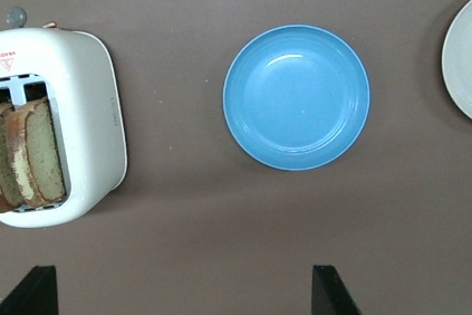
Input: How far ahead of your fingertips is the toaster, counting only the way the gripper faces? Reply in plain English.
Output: 0.306 metres from the fingertips.
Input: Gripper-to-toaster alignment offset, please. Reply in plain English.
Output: About 0.201 metres to the left and 0.083 metres up.
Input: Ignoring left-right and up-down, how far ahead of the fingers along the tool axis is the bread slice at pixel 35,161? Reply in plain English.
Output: Roughly 0.260 metres.
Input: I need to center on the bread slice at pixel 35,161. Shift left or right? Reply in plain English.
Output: Should be left.
